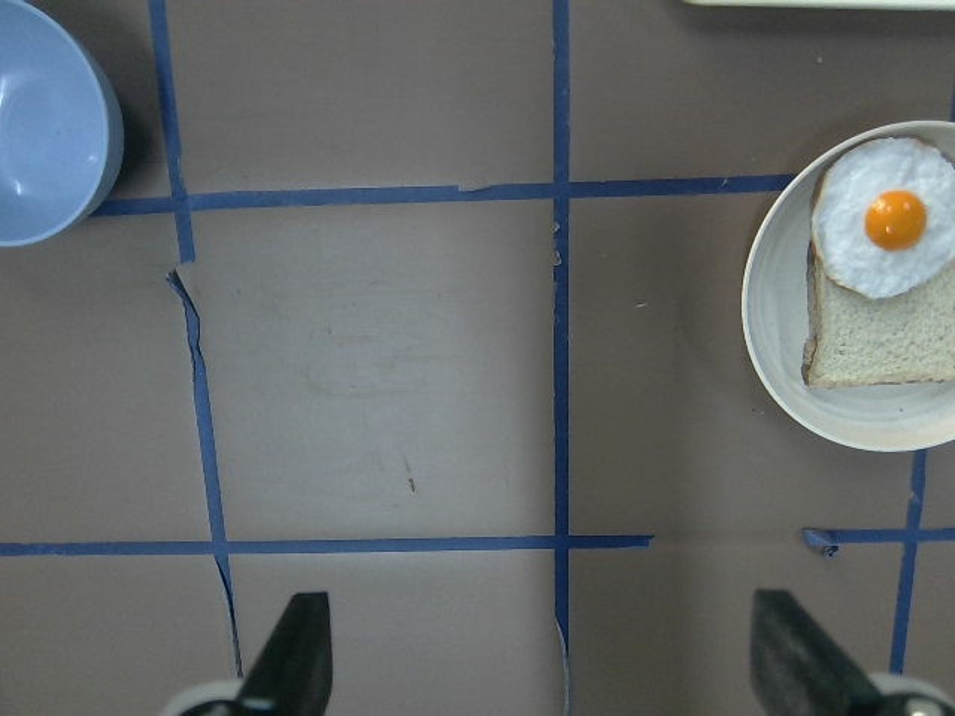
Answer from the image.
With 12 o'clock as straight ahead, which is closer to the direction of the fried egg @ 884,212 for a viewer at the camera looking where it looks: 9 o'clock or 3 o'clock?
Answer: 3 o'clock
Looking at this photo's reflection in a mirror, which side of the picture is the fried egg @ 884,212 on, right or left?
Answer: left
